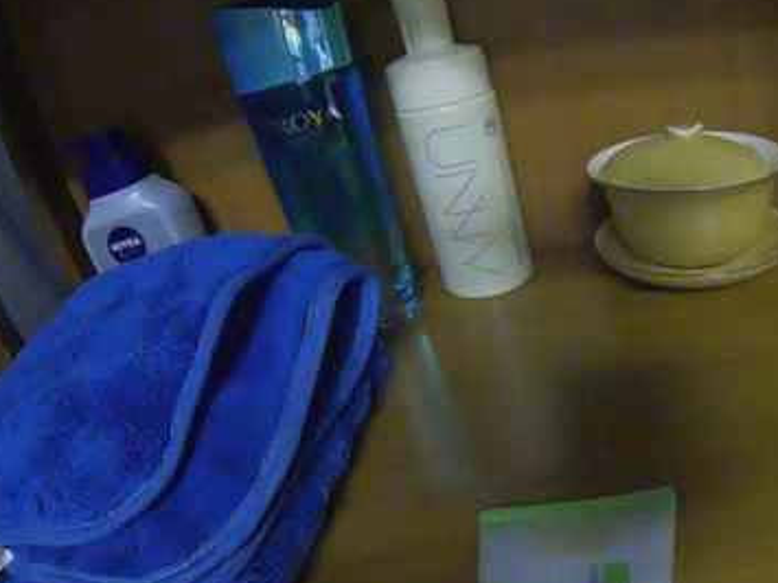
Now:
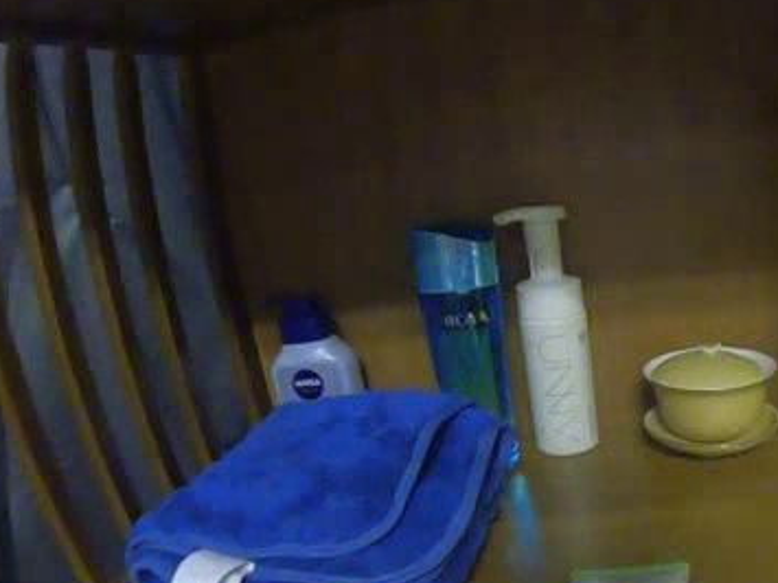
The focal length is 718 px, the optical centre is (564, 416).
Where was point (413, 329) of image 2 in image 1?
[250, 147]
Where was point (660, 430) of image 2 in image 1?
[619, 253]
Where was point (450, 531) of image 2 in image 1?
[266, 471]
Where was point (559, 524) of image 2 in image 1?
[487, 412]
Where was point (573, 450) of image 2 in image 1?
[495, 289]
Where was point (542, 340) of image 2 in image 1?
[430, 136]
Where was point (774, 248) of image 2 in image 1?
[769, 3]
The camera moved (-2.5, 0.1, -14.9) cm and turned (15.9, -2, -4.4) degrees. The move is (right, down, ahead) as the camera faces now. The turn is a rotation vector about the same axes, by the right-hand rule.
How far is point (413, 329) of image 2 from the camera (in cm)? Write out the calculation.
In image 1: (250, 147)
Lens distortion: too large to triangulate
Depth by eye ~ 49.0 cm
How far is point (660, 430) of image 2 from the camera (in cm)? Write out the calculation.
In image 1: (619, 253)
Lens distortion: too large to triangulate
Depth by eye ~ 45.6 cm
